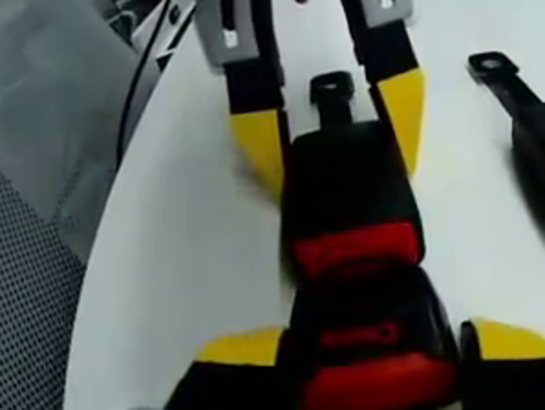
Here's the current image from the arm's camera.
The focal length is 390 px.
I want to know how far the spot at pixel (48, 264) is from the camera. The range from the camera to the spot at pixel (48, 264) is 8.4 inches.
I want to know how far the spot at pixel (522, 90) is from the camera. The range from the camera to the spot at pixel (522, 90) is 6.9 inches.
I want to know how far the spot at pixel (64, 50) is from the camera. The range from the camera to the spot at pixel (64, 50) is 10.4 inches.
